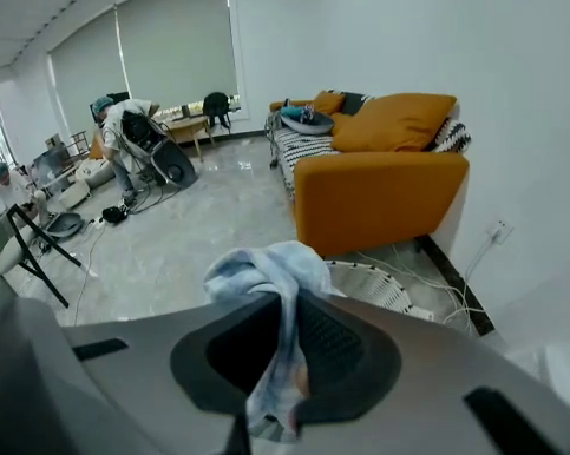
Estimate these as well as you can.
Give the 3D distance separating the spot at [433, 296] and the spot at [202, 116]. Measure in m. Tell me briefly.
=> Best guess: 3.46 m.
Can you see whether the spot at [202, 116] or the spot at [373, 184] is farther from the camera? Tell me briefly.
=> It's the spot at [202, 116].
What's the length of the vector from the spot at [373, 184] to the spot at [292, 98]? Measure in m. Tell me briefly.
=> Around 2.50 m, point to point.
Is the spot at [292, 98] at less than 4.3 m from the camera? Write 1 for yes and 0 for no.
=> 1
